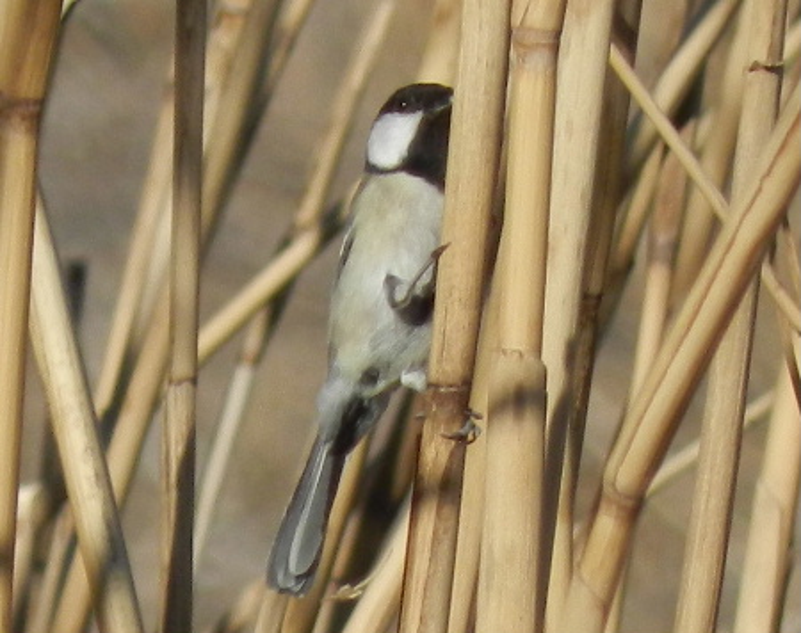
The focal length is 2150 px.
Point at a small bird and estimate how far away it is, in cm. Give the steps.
Position in the image: (374, 312)
Opposite edges: (296, 592), (435, 84)
Apparent size = sqrt((435 - 296)^2 + (592 - 84)^2) = 527 px
Physical size: about 14.0 cm
Distance from the camera = focal length * physical size / apparent size = 2150 * 14.0 / 527 = 57.1 cm
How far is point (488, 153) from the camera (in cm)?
39.1
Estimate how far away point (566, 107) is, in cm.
42.3
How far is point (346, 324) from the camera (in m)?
0.571
